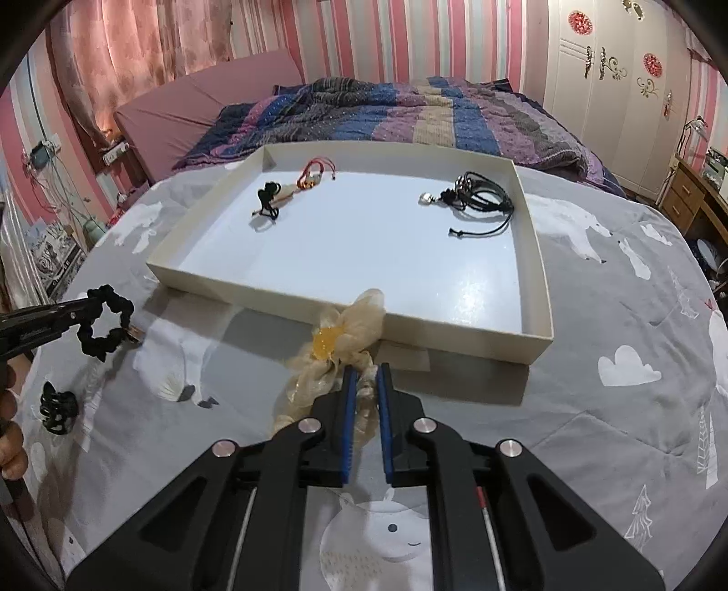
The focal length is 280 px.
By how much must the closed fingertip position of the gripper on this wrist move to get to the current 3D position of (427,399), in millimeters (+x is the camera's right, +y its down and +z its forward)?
(36, 23, 27)

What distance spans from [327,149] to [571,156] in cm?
96.7

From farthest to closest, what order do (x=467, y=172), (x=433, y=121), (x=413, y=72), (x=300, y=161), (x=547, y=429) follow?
(x=413, y=72), (x=433, y=121), (x=300, y=161), (x=467, y=172), (x=547, y=429)

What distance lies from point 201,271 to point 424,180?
0.261 m

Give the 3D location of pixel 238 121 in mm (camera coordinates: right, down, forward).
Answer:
(-734, -1028, 1262)

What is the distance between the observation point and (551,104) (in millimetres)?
1405

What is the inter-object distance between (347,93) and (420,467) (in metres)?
1.808

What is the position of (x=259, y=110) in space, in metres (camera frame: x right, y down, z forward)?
(-0.607, -1.082, 1.264)

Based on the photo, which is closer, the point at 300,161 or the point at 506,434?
the point at 506,434

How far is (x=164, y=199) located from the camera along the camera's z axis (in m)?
0.362

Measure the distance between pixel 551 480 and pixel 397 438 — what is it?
0.146 ft

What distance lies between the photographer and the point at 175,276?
203mm

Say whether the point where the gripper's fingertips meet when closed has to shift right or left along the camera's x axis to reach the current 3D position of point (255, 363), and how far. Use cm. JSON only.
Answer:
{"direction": "left", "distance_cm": 7.6}

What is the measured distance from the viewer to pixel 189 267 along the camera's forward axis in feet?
0.800

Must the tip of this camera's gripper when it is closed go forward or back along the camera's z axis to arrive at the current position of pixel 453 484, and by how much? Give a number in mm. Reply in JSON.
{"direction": "back", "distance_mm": 79}

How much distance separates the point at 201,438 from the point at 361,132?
44.86 inches

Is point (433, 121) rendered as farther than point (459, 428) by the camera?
Yes

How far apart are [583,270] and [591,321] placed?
58 mm

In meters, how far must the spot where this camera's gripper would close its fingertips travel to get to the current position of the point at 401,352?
0.053

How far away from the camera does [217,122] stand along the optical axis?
50.83 inches

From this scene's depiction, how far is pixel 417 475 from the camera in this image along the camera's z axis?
0.203ft

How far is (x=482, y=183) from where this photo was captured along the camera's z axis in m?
0.282

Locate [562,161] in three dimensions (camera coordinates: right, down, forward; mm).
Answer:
(731, -509, 756)

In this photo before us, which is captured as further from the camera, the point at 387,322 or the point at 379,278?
the point at 379,278

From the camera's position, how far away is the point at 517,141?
867 mm

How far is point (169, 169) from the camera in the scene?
1152 mm

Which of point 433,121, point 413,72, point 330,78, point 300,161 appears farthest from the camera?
point 413,72
